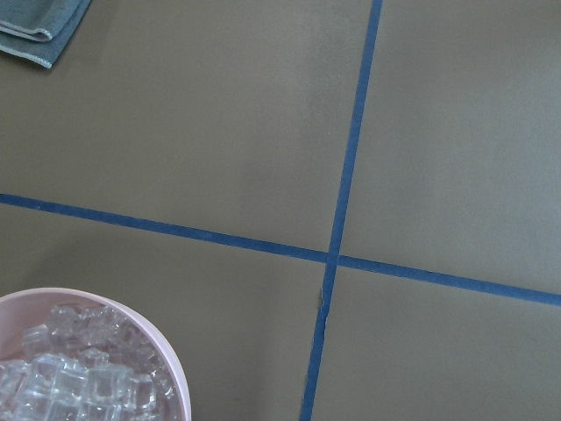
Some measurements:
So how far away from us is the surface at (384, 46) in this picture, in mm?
I'd say 406 mm.

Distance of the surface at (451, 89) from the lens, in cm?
Maybe 39.7 cm.

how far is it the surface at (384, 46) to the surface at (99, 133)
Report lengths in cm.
Straight line: 29.8 cm.

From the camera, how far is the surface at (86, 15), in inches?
It's roughly 16.6 in from the lens.

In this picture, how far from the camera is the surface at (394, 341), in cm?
Maybe 36.7 cm.

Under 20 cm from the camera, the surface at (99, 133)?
No

